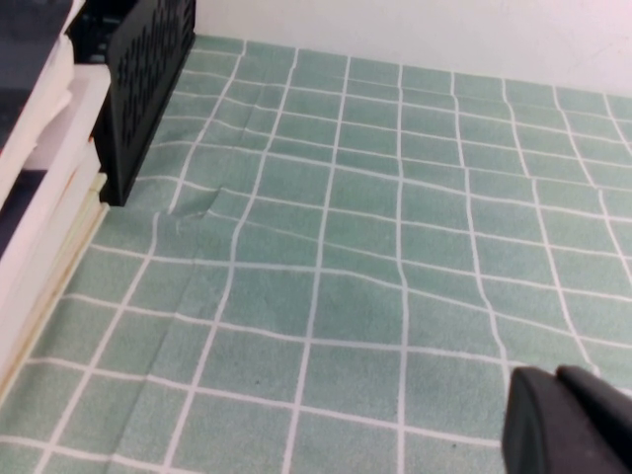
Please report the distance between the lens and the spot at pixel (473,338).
around 31.3 centimeters
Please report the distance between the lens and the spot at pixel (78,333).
around 28.9 centimeters
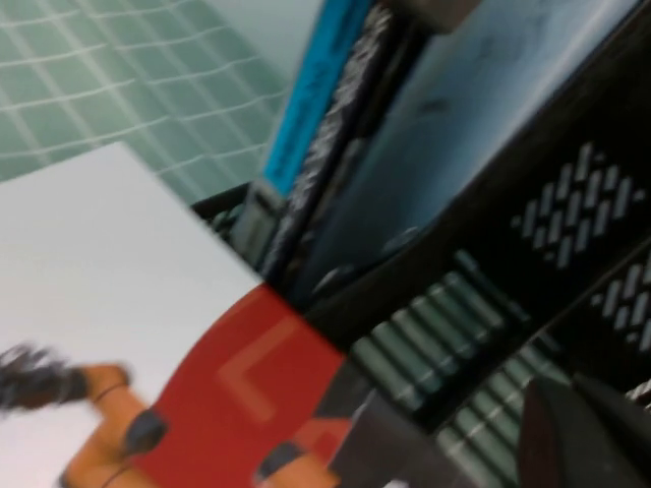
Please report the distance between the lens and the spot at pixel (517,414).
around 44.5 centimeters
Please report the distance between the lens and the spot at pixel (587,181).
around 41.9 centimeters
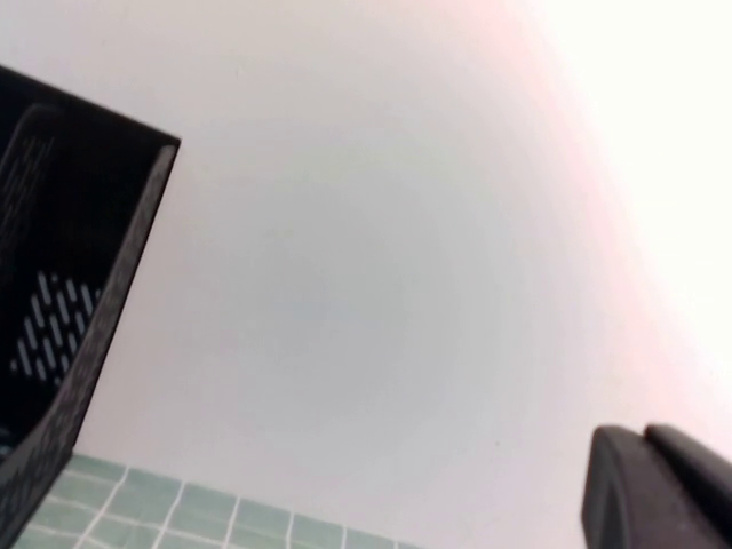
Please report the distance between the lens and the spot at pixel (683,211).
around 58.7 centimeters
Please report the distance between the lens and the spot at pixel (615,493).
around 9.5 centimeters
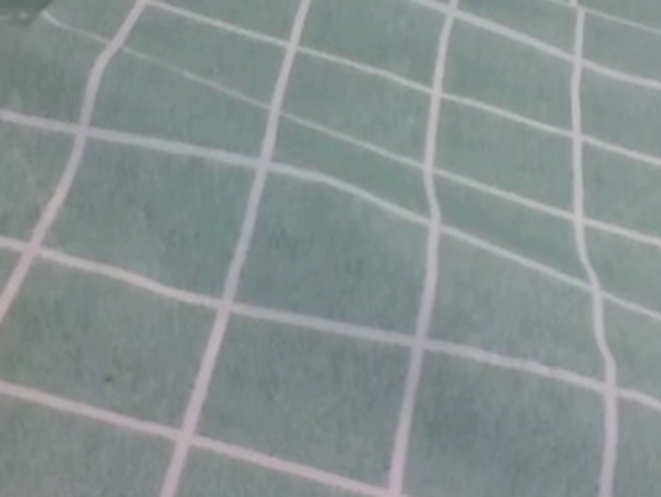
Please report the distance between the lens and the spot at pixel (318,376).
around 28.8 centimeters
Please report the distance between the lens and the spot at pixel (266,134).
around 33.8 centimeters
